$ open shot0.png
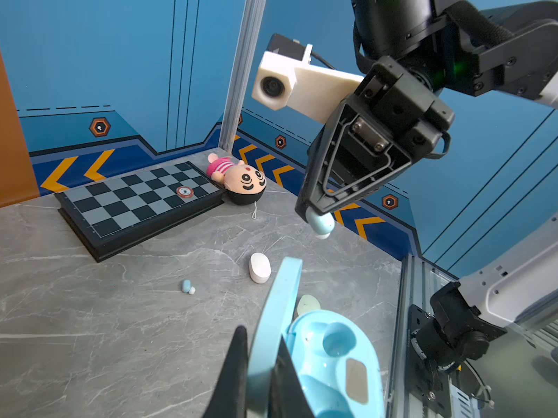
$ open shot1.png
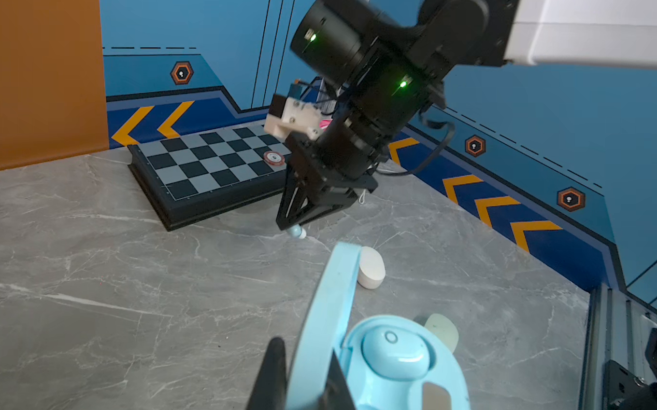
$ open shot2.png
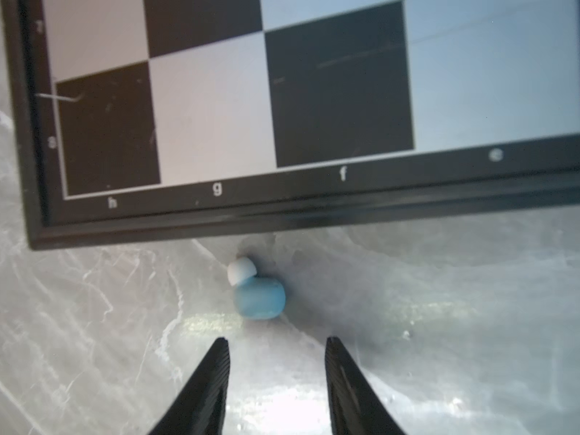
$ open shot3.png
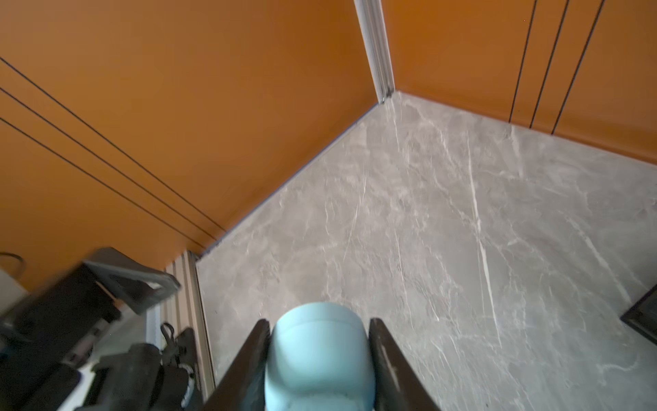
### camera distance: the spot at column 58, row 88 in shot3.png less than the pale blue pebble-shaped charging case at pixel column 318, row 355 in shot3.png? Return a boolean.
false

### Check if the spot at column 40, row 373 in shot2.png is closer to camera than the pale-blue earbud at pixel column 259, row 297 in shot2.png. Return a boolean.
false

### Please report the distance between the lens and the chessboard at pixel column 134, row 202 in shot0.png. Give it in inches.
Somewhere near 18.2 inches.

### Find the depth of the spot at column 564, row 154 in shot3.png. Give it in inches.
I'd estimate 14.9 inches.

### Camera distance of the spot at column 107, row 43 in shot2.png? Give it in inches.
I'd say 2.8 inches.

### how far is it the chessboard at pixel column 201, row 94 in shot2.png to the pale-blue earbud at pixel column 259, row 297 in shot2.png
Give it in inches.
Straight line: 2.8 inches.

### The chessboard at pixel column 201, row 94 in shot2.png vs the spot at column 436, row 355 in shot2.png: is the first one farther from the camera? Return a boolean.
false

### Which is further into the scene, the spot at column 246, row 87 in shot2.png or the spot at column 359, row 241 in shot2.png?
That would be the spot at column 359, row 241 in shot2.png.

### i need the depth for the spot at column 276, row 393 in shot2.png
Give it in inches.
About 4.4 inches from the camera.

